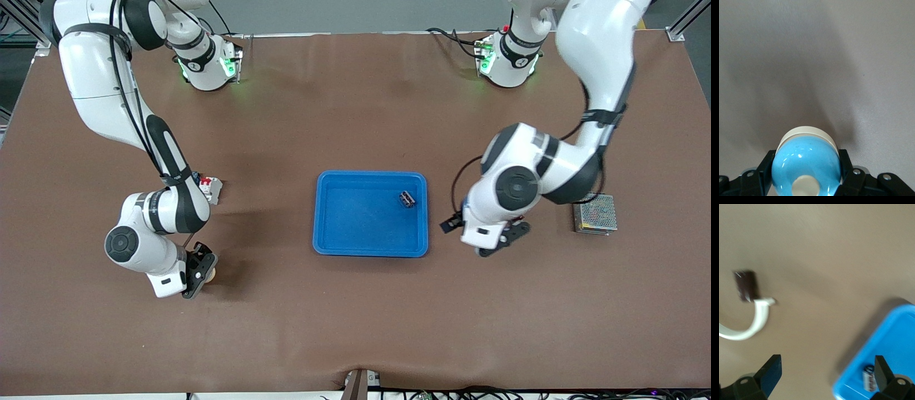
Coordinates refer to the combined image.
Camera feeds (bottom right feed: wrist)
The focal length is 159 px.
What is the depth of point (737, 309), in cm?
35.2
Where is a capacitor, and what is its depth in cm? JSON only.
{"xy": [869, 377], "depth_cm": 32.7}
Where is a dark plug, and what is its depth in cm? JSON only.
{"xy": [747, 285], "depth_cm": 31.1}
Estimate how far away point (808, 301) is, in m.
0.32
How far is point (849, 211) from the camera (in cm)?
26.6
